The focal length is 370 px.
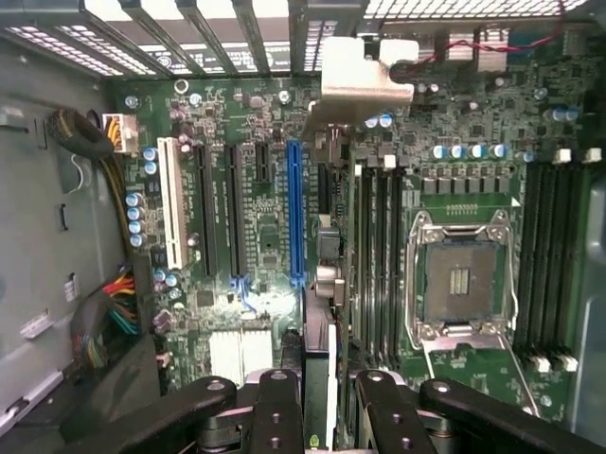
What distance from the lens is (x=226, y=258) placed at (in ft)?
0.856

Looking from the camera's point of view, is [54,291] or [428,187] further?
[428,187]

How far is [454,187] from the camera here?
0.249 m

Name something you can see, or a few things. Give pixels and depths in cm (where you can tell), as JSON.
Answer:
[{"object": "gpu", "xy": [329, 274]}, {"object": "motherboard", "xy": [267, 232], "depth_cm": 25.8}]

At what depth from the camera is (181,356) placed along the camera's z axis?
0.898 ft

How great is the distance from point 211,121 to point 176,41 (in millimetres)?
75

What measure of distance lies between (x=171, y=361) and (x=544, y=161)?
296 mm

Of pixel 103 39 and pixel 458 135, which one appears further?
pixel 458 135

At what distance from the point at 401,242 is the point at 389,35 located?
0.433 feet

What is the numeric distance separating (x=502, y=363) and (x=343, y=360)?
214 millimetres

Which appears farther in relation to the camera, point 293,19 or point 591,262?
point 591,262

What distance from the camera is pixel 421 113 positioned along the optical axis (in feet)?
0.810

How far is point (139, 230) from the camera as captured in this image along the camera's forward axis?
0.814 ft

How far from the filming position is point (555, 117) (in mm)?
240

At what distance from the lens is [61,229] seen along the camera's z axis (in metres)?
0.196

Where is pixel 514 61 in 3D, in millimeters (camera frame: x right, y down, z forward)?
(138, -111, 240)

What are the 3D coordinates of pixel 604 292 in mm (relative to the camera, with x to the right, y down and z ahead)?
(207, 42, 252)

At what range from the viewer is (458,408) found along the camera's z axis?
0.093 m
